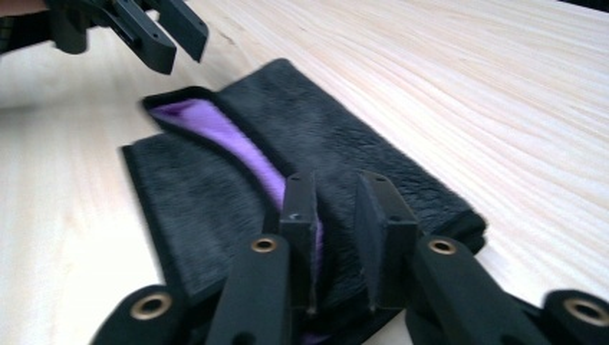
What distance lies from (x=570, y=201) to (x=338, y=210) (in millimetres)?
139

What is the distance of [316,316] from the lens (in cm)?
12.1

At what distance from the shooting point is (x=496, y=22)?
13.40 inches

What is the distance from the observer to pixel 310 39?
354 mm

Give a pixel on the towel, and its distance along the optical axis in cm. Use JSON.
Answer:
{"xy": [237, 178], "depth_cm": 20.8}

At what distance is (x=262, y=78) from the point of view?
26.7 centimetres

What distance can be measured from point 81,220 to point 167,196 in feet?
0.198

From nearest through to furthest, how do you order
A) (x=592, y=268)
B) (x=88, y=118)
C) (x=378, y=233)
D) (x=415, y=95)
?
1. (x=378, y=233)
2. (x=592, y=268)
3. (x=415, y=95)
4. (x=88, y=118)

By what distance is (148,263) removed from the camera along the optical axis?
0.599ft

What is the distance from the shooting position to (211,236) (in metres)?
0.185

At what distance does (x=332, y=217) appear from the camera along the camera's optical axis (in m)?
0.168

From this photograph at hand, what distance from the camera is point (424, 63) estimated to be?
0.297m

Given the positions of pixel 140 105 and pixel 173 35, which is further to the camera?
pixel 140 105

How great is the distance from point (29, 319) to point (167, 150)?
0.129m

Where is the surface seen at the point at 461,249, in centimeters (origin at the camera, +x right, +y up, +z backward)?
(3.5, -1.7, -6.9)

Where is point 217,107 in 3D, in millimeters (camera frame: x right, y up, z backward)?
(-72, 55, -262)

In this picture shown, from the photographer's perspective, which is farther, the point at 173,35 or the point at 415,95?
the point at 415,95

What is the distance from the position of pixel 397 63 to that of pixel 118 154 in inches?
10.33
